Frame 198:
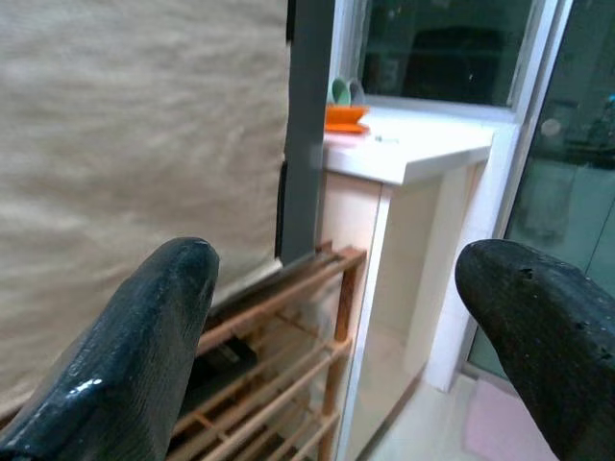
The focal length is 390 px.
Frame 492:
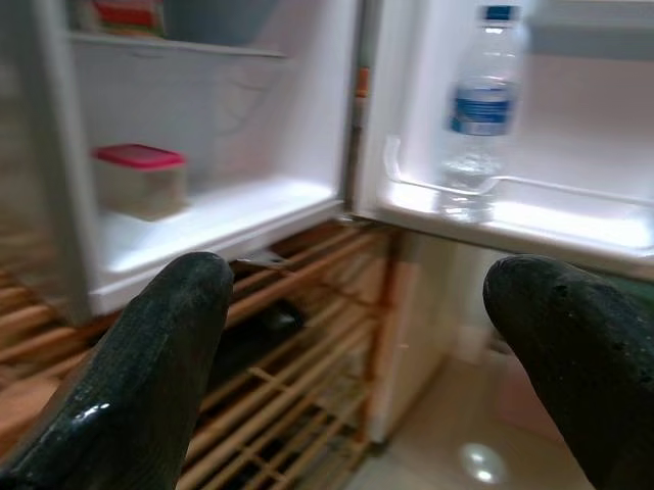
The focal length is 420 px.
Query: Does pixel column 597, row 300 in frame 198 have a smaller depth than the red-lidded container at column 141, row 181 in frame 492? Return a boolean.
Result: true
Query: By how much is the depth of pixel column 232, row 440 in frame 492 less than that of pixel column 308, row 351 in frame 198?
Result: 9.2in
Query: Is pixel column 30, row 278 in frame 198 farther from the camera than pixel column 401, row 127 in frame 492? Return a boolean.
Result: false
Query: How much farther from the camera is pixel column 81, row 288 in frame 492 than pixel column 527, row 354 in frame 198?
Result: 10.5in
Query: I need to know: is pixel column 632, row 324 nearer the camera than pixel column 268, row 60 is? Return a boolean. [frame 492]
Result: true
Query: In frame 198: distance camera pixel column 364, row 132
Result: 36.6in
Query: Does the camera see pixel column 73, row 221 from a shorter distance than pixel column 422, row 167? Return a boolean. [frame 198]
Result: true
